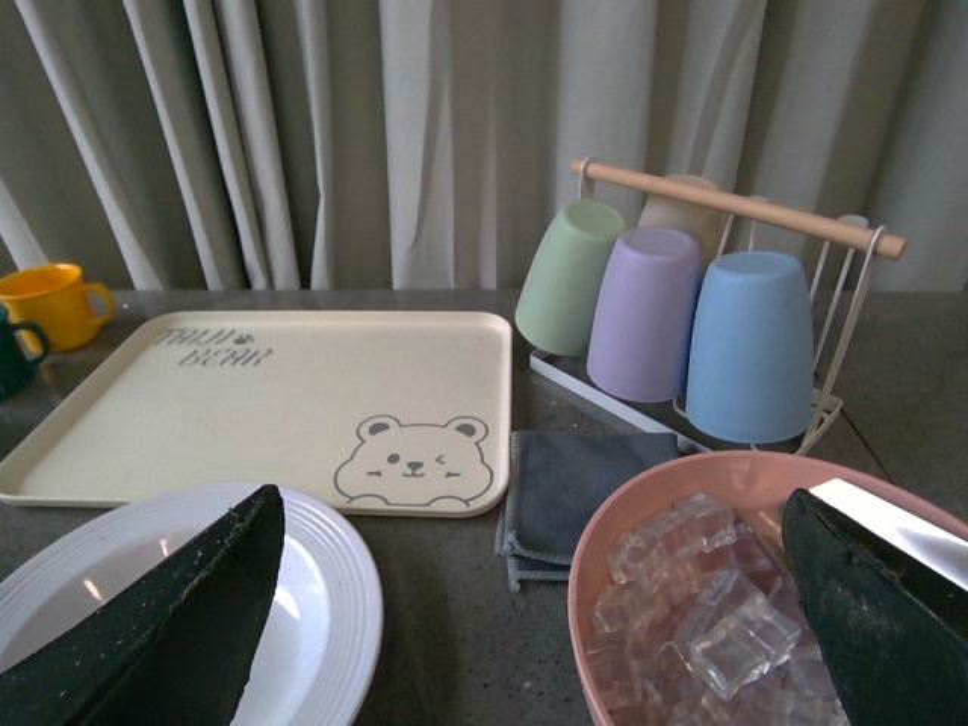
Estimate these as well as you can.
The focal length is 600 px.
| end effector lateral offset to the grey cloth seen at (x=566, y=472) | Right: 4.9 cm |
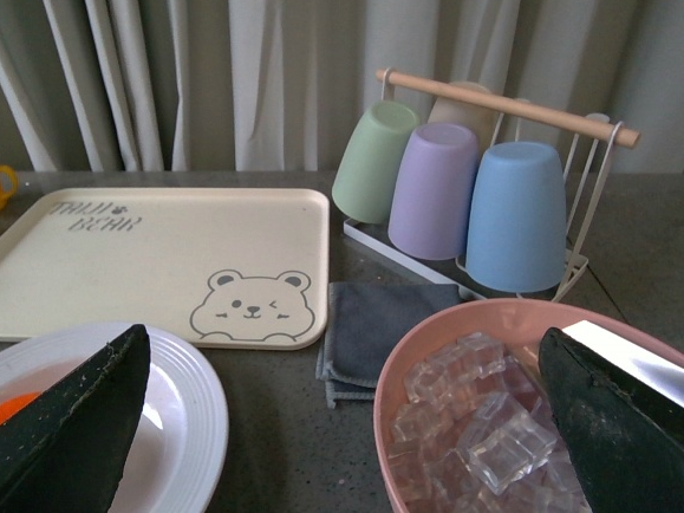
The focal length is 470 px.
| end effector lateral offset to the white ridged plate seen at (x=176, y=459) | Left: 9.3 cm |
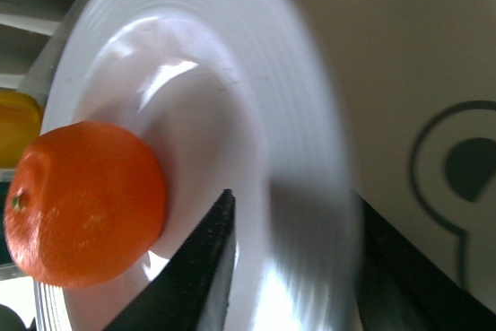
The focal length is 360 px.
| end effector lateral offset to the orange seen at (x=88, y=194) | Left: 7.5 cm |
